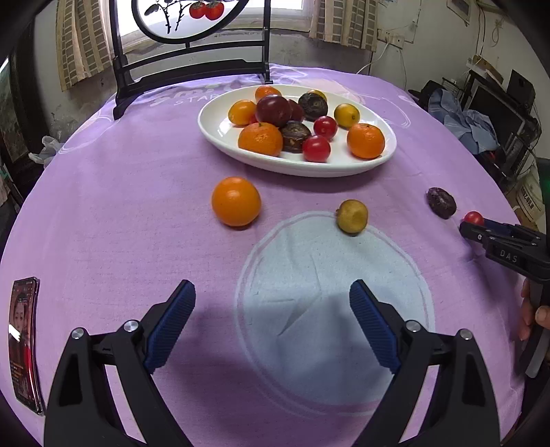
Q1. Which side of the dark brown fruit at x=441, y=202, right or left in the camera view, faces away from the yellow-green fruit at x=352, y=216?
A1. right

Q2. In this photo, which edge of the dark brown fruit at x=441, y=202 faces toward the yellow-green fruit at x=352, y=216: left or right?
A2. left

